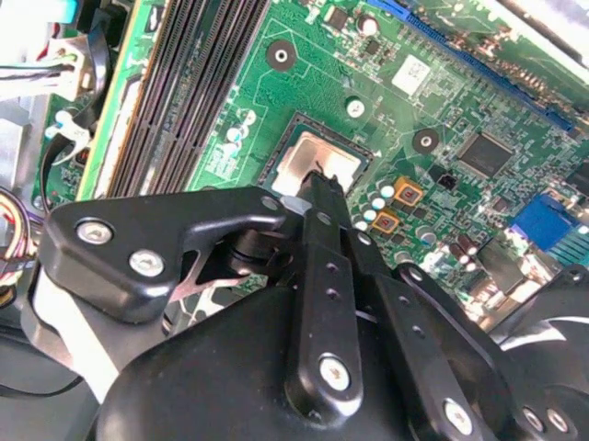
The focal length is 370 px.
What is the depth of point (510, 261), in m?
0.179
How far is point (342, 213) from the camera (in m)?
0.140
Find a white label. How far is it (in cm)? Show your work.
Location: (414, 71)
Endpoints: (400, 68), (422, 82)
Apparent span = √((422 − 400)² + (82 − 68)²) = 26 px
Physical span ≈ 1.1 cm
Distance = focal length × physical span / apparent span = 370 × 1.1 / 26 = 15.7 cm
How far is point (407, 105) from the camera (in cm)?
16.0
